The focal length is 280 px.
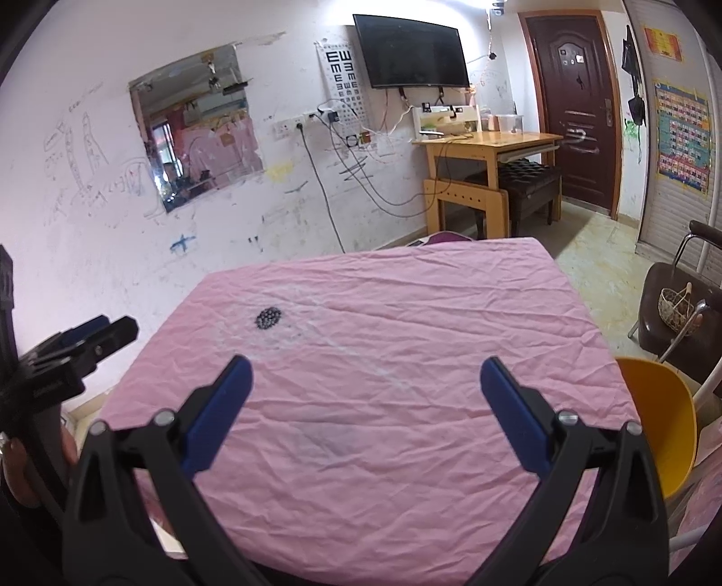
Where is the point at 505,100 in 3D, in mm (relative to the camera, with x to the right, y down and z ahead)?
(1364, -1798, 2020)

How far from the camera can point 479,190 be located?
1479 millimetres

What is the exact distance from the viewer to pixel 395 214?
182.5 centimetres

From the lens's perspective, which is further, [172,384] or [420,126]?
[420,126]

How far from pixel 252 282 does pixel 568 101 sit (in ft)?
9.69

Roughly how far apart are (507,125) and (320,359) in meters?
2.30

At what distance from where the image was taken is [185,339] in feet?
1.05

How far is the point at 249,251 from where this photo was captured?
142.3 centimetres

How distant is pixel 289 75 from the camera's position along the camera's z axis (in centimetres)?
113.2

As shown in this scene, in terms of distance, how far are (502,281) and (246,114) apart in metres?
1.42

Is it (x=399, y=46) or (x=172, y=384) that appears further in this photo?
(x=399, y=46)

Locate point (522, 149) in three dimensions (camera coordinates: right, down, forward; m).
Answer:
(0.976, -0.839, 1.382)

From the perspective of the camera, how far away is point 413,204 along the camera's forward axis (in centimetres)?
186.9

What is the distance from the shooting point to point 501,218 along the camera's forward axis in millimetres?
1440

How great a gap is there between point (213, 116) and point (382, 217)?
1.21 meters

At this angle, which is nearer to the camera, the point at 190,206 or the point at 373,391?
the point at 373,391

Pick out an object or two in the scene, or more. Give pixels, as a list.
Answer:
- yellow chair (654, 424)
- small wicker basket (677, 309)

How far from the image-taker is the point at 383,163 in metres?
1.64
